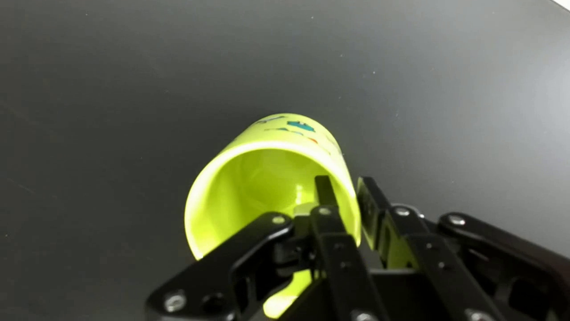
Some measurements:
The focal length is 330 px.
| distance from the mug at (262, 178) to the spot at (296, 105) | 0.059 metres. |
